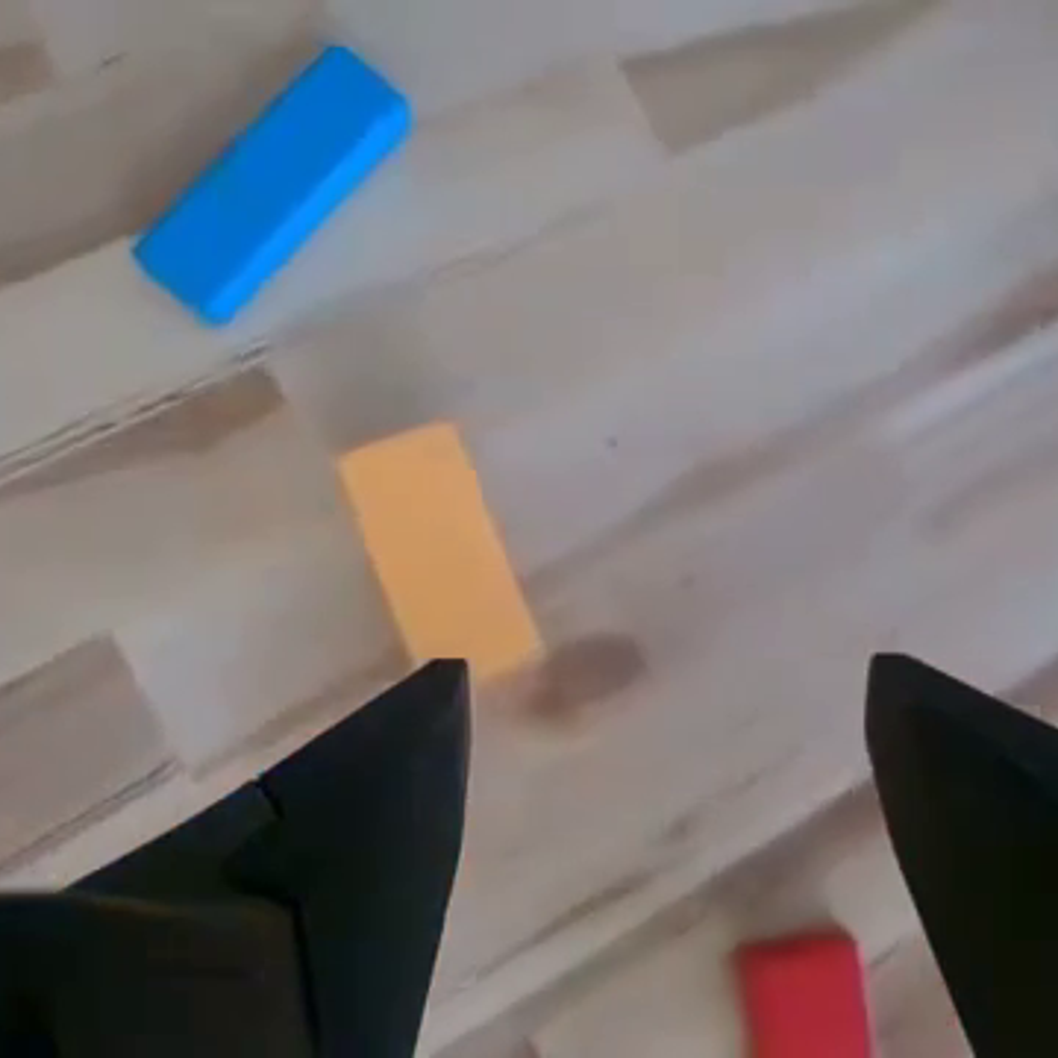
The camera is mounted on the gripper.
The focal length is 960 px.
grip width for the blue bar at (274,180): 3 cm
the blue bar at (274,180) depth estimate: 24 cm
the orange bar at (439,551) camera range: 22 cm
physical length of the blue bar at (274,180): 8 cm
